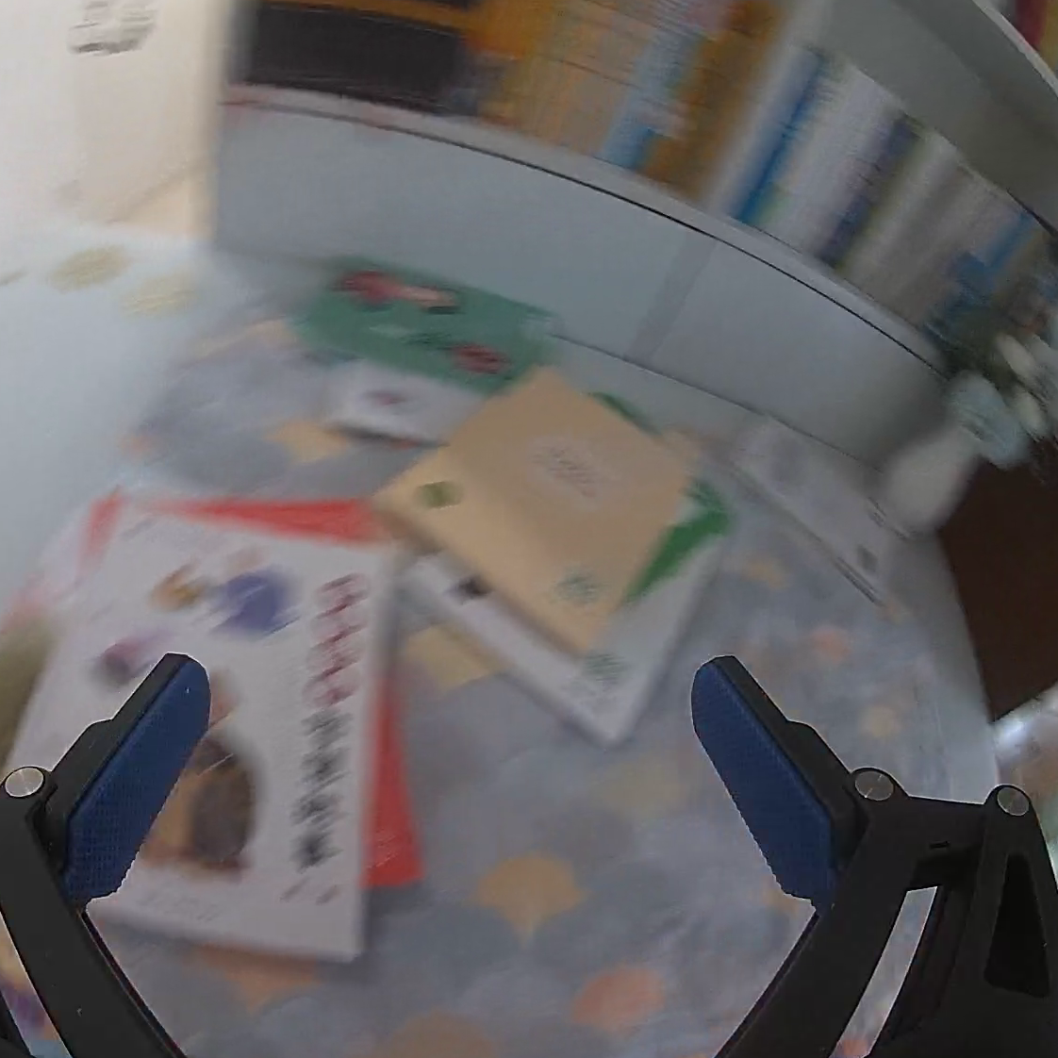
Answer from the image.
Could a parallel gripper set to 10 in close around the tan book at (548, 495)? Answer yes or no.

Yes

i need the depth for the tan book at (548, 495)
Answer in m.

Approximately 0.400 m

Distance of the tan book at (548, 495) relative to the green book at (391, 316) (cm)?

Approximately 23.1 cm

